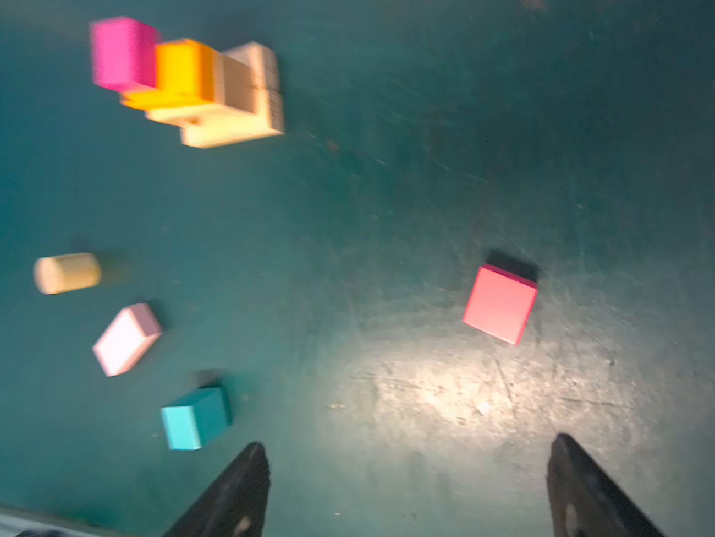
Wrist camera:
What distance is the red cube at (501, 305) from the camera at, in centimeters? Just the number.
18.9
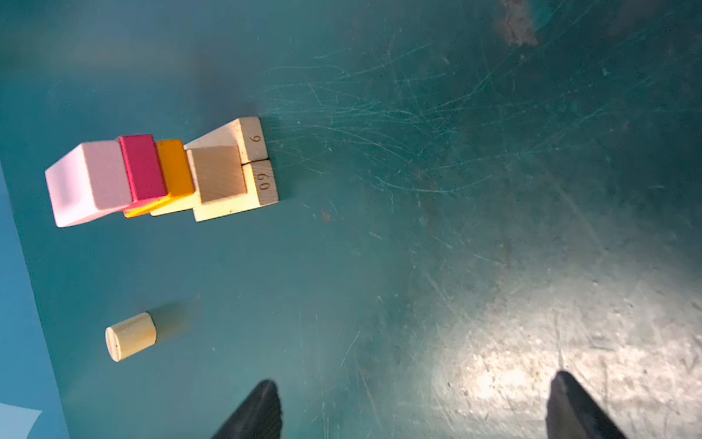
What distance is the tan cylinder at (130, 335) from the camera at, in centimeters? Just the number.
39.5
